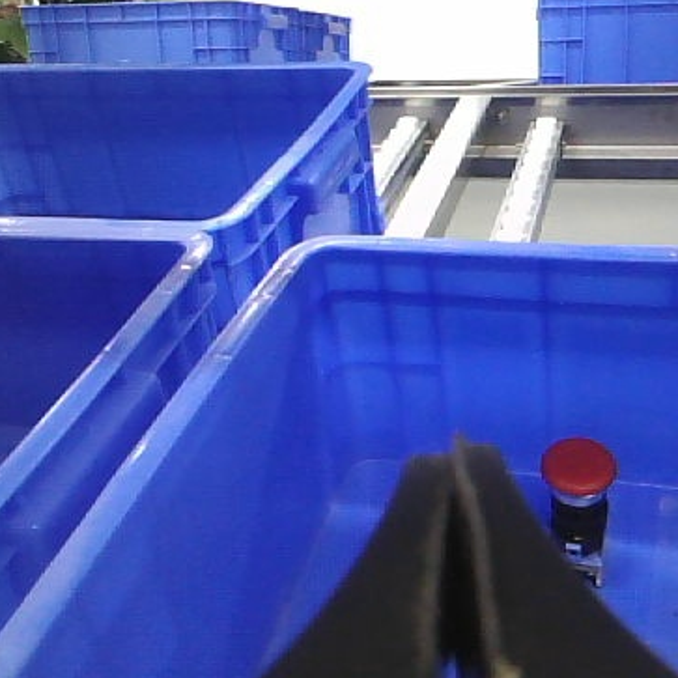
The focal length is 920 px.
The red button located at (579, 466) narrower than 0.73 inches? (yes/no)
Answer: No
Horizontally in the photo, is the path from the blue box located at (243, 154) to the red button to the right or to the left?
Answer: Right
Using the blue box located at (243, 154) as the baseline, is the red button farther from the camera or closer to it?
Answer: Closer
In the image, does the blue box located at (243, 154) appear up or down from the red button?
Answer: Up
